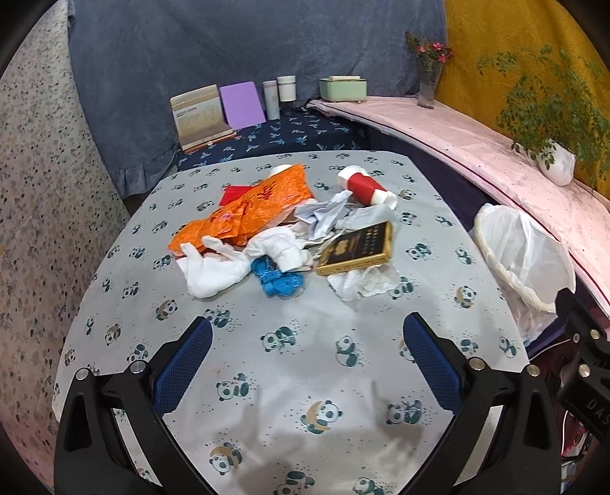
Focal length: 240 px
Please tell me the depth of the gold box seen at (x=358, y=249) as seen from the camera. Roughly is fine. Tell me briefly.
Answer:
The gold box seen at (x=358, y=249) sits about 10in away.
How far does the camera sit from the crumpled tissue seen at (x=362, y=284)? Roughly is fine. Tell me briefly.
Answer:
The depth is 10in.
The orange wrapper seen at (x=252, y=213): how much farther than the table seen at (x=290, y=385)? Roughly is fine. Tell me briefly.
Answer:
4in farther.
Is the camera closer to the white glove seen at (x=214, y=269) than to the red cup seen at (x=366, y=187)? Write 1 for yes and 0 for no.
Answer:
1
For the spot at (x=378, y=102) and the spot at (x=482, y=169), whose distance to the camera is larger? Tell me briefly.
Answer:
The spot at (x=378, y=102) is further away.
